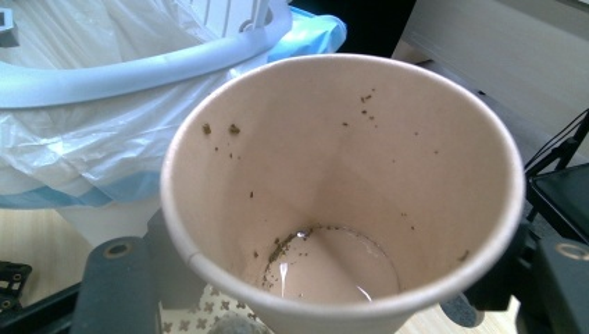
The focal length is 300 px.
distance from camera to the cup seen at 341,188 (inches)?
6.0 inches.
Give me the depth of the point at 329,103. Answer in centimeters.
11.5 centimeters.
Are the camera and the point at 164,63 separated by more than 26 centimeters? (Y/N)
N.
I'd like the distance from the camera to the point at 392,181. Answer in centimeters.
12.6 centimeters.
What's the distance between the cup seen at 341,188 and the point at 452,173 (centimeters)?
6.8 centimeters.
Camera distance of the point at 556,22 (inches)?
43.9 inches.
